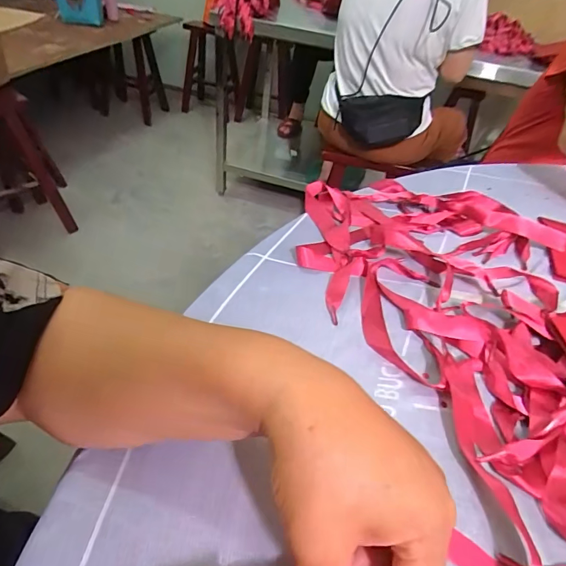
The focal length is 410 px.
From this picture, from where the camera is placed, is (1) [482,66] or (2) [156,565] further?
(1) [482,66]

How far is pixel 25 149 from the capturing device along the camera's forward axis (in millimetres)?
1658

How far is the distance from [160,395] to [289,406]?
0.08 meters

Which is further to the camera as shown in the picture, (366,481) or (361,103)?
(361,103)

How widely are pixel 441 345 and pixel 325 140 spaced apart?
1.34 metres

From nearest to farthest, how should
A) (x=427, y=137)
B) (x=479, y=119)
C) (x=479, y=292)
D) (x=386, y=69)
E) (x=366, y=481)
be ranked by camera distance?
(x=366, y=481) → (x=479, y=292) → (x=386, y=69) → (x=427, y=137) → (x=479, y=119)

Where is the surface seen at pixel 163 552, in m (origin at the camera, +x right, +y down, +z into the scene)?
(-0.067, 0.151, 0.223)

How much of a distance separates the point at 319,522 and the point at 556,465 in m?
0.21

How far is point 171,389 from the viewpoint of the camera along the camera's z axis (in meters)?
0.21

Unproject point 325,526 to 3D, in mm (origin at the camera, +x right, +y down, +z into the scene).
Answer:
(17, 96, 158)

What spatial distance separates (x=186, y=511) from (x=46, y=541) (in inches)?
3.02

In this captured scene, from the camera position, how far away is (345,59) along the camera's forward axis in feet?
4.73

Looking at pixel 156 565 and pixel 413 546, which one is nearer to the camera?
pixel 413 546

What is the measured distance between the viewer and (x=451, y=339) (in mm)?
361

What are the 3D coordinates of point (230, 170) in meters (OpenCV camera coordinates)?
(-0.284, -0.602, 2.210)

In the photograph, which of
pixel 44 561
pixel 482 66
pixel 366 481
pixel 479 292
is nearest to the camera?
pixel 366 481

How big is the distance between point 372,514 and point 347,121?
1.40 m

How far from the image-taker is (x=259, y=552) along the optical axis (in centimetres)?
22.8

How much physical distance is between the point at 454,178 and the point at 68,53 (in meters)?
2.35

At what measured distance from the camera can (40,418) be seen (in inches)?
9.70

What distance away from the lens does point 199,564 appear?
0.22 metres

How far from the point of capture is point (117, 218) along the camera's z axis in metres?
2.09

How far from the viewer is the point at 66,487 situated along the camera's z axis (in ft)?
0.80
